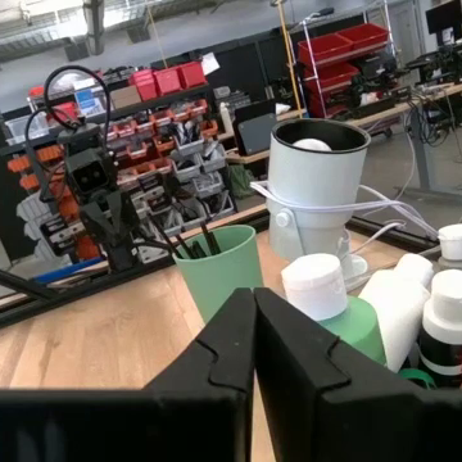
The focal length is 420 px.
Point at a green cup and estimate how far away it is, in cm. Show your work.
Location: (226, 271)
Opposite edges: (188, 287), (257, 252)
Size in the image = √((257 − 188)² + (287 − 252)²) = 77 px
Actual size ≈ 7.5 cm
Distance from the camera = focal length × actual size ÷ size in the image = 420 × 7.5 ÷ 77 = 40.9 cm
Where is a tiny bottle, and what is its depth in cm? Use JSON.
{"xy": [452, 320], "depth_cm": 26.8}
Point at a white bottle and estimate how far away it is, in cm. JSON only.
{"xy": [394, 290], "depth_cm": 30.2}
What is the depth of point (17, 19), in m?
4.022
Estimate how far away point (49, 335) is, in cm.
62.7
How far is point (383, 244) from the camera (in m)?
0.587
